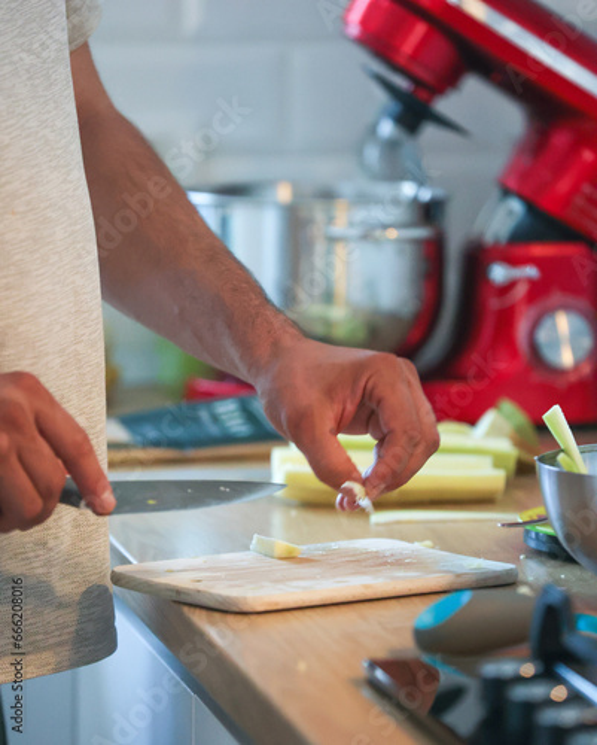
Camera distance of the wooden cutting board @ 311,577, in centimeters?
About 120.3 cm
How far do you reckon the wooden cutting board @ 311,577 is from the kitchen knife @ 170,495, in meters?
About 0.138 m
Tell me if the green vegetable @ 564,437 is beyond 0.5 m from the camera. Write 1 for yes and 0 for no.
1
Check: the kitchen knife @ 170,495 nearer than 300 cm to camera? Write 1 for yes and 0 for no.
1
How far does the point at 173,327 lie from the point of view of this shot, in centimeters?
About 139.9 cm
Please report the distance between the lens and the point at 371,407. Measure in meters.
About 1.290 m
